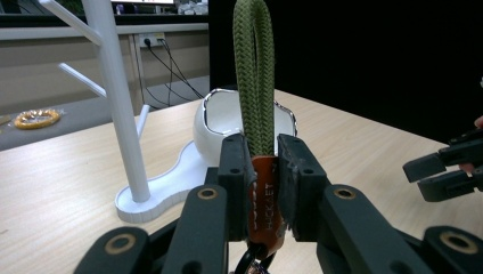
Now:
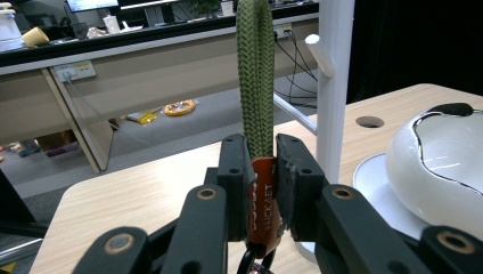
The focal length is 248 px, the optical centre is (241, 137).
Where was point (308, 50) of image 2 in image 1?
[183, 60]
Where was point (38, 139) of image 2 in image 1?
out of view
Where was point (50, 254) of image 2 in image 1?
out of view
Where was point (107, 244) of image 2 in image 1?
on the gripper
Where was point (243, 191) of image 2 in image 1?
on the gripper
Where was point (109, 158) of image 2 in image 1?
out of view
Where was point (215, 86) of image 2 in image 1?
[82, 92]
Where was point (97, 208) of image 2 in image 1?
out of view
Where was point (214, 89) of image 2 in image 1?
[80, 96]
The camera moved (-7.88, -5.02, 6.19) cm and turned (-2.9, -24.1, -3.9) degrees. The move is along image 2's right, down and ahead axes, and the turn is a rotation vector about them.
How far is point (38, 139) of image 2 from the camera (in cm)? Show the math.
Match in image 1: out of view, so can't triangulate
Depth by eye ~ 180.2 cm
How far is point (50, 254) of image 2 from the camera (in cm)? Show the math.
Match in image 1: out of view, so can't triangulate
Depth by eye ~ 28.8 cm
